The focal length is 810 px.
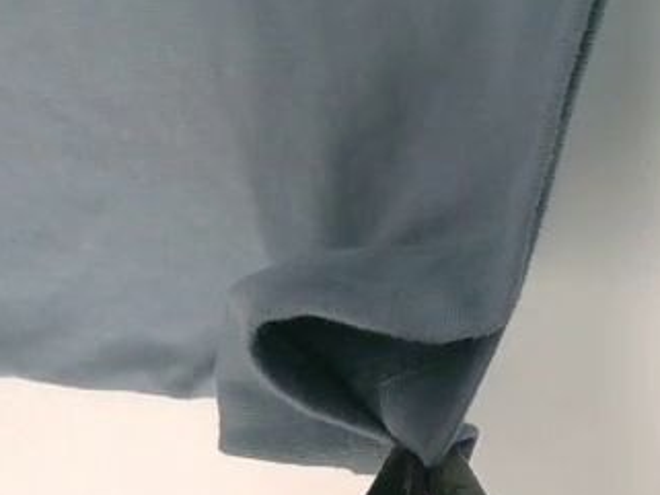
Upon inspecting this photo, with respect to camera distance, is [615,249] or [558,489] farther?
[558,489]

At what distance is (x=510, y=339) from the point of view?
0.233 meters

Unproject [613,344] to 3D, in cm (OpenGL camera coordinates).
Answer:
(7.9, -2.8, -21.9)

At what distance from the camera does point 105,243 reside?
10.72 inches

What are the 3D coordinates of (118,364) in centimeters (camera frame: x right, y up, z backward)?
(-8.1, -4.6, -31.3)

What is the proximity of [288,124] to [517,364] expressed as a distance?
0.097 m

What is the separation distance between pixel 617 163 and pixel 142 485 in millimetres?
259

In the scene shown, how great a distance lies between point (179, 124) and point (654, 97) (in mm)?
127

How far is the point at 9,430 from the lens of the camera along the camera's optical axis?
37.0 centimetres

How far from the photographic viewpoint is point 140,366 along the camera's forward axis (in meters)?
0.308

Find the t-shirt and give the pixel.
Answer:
[360, 372]

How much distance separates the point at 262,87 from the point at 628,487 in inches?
6.67

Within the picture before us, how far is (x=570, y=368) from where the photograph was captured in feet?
0.757

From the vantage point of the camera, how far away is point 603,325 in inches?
8.56

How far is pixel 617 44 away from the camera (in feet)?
0.568

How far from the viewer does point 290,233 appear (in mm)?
240

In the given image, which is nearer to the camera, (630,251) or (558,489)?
(630,251)
